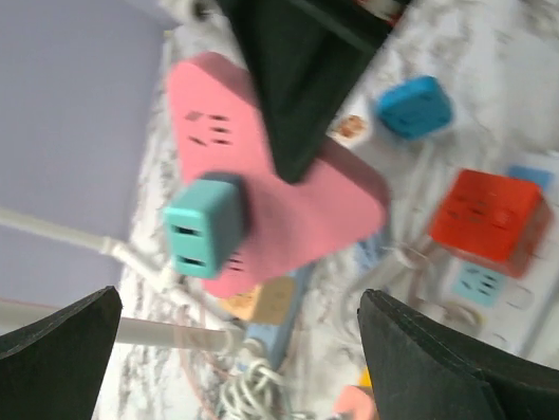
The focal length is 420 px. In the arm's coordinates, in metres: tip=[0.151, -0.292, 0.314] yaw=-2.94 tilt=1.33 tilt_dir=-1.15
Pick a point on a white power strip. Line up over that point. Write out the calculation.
White power strip: pixel (510, 306)
Where the gripper would land: (481, 361)
Error right in the image ~ 0.037 m
Error up in the image ~ 0.037 m
Image right, in the arm's axes = (cos(yaw), sin(yaw)) = (cos(-2.94), sin(-2.94)) = (-0.980, -0.200)
Image up, in the arm's axes = (-sin(yaw), cos(yaw)) = (0.200, -0.980)
Move = error right * image right + error up * image up = 0.037 * (-0.980, -0.200) + 0.037 * (0.200, -0.980) = (-0.029, -0.044) m
New position = tip + move = (0.151, -0.292) + (-0.029, -0.044) = (0.122, -0.336) m
Distance to move = sqrt((-0.029)**2 + (-0.044)**2) = 0.053 m
Lined up before moving (within 0.02 m)? 0.053 >= 0.02, so no
